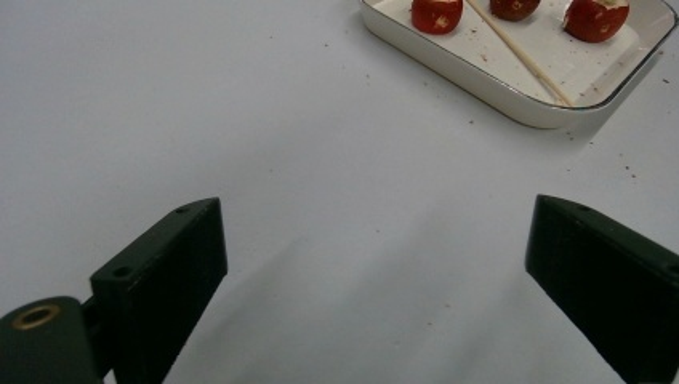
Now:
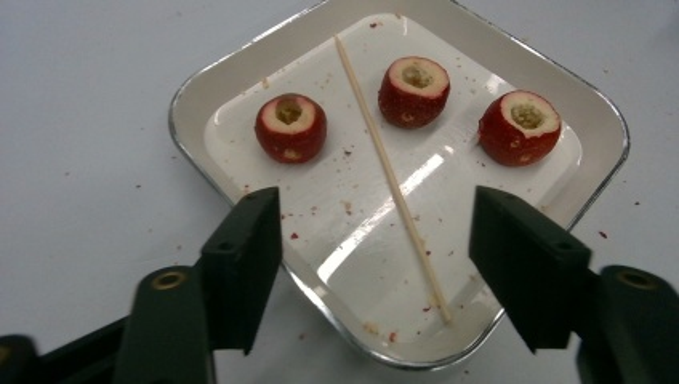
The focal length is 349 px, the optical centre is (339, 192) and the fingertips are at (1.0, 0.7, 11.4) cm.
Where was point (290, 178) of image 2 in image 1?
[438, 42]
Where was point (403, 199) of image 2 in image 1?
[521, 55]
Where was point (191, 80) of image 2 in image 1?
out of view
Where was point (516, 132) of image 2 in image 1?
[599, 6]
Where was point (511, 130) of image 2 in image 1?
[595, 6]
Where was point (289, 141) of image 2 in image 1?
[444, 8]
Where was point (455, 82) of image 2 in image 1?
out of view
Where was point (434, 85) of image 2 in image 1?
out of view
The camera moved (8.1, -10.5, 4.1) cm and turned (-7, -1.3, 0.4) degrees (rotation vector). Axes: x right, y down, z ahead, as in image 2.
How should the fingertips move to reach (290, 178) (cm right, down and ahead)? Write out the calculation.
Same point in image 1: (438, 42)
Lens distortion: small
With the camera's turn undone = (438, 42) rotated by (7, 1.3, -0.4) degrees = (452, -14)
Shift in y = -14 - 178 = -192 px
Pixels from centre = -14 - 192 = -206 px
Depth = (focal length * move down - pixels from centre * move ahead) / shift = (349 * (-10.5) - (-206) * 4.1) / (-192) = (-3664.5 - (-844.6)) / (-192) = -2819.9 / (-192) = 14.7 cm
Right of the camera = (x - centre x) * depth / focal length = (290 - 339) * 14.7 / 349 = -2.1 cm
Down from the camera = (y - centre y) * depth / focal length = (178 - 192) * 14.7 / 349 = -0.6 cm
Offset = (right, down, depth) - fingertips = (-2.1, -0.6, 14.7) - (1.0, 0.7, 11.4) = (-3.1, -1.3, 3.3) cm
Would closing now pinch that exact spot? no
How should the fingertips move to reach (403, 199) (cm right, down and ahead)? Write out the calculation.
Same point in image 1: (521, 55)
Lens distortion: small
With the camera's turn undone = (521, 55) rotated by (7, 1.3, -0.4) degrees = (541, -1)
Shift in y = -1 - 199 = -200 px
Pixels from centre = -1 - 192 = -193 px
Depth = (focal length * move down - pixels from centre * move ahead) / shift = (349 * (-10.5) - (-193) * 4.1) / (-200) = (-3664.5 - (-791.3)) / (-200) = -2873.2 / (-200) = 14.4 cm
Right of the camera = (x - centre x) * depth / focal length = (403 - 339) * 14.4 / 349 = 2.6 cm
Down from the camera = (y - centre y) * depth / focal length = (199 - 192) * 14.4 / 349 = 0.3 cm
Offset = (right, down, depth) - fingertips = (2.6, 0.3, 14.4) - (1.0, 0.7, 11.4) = (1.6, -0.4, 3.0) cm
Would closing now pinch that exact spot? no
